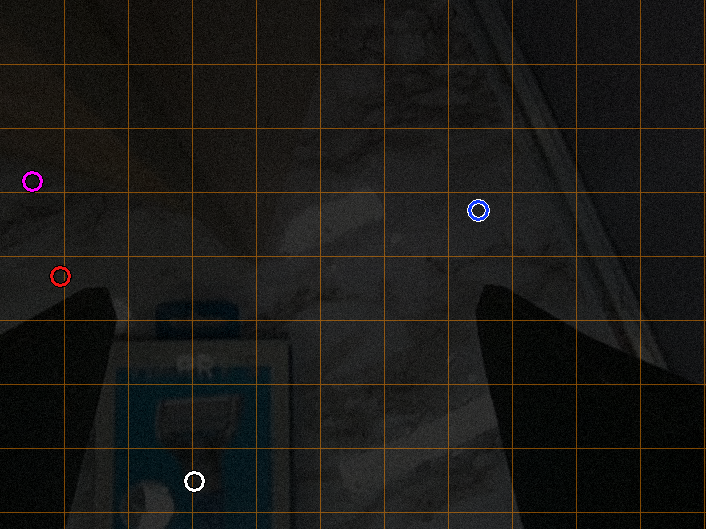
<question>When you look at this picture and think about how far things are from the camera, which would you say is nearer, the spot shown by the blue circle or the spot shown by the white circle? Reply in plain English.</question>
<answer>The spot shown by the white circle is closest.</answer>
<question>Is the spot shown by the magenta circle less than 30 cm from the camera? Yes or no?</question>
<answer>no</answer>
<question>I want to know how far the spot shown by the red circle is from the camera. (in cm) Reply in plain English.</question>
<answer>Depth: 40.5 cm.</answer>
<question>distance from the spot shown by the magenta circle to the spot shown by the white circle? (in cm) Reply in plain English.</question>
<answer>Estimated: 21.5 cm.</answer>
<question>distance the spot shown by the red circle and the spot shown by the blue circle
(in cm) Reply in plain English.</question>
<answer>Just about 27.5 cm.</answer>
